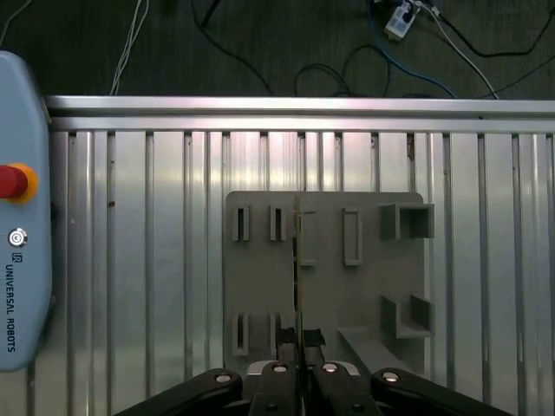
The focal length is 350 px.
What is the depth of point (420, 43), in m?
1.24
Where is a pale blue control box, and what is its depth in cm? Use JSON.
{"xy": [22, 261], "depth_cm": 30.9}
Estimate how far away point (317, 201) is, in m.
0.35
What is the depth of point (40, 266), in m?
0.31
